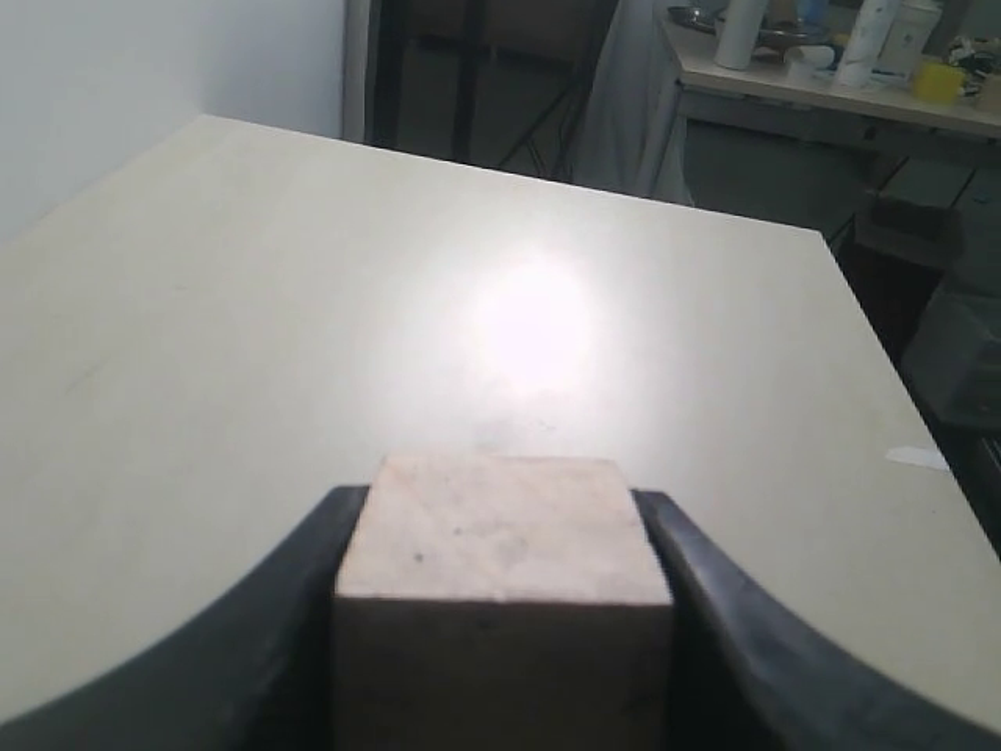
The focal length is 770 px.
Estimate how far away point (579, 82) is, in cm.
239.6
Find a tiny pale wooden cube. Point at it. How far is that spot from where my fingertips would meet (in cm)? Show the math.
Where the fingertips would meet: pixel (508, 545), depth ≈ 12.0 cm
Tiny pale wooden cube: pixel (502, 598), depth ≈ 8.4 cm
Forward = object depth − fingertip depth = 8.4 − 12.0 = -3.6 cm
Right of the fingertips ≈ -0.1 cm
Down from the fingertips ≈ -0.4 cm
Distance = √(forward² + right² + down²) = √((-3.6)² + (-0.1)² + (-0.4)²) = 3.6 cm
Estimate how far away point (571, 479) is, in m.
0.115
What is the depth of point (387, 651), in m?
0.073
